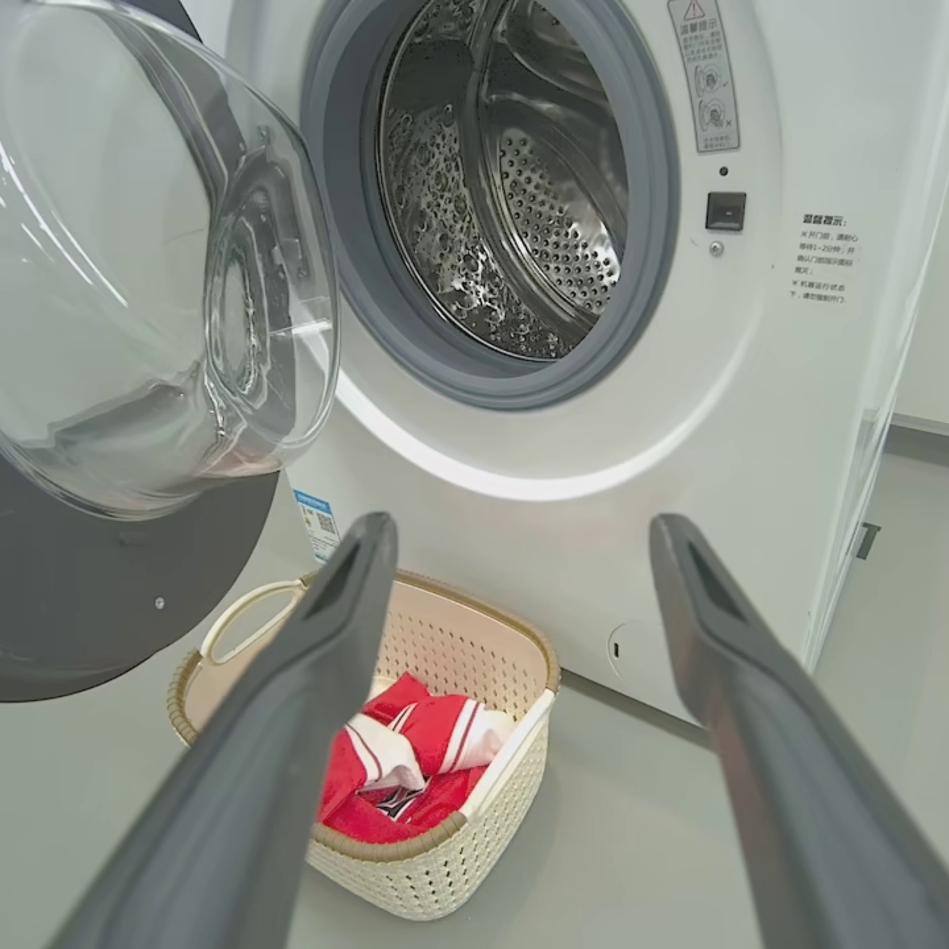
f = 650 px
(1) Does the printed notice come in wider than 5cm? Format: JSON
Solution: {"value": false}
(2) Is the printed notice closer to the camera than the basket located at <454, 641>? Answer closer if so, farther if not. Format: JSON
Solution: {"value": "closer"}
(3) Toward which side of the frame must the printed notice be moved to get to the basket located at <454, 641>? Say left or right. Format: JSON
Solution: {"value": "left"}
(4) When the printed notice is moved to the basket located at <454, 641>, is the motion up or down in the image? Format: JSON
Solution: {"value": "down"}
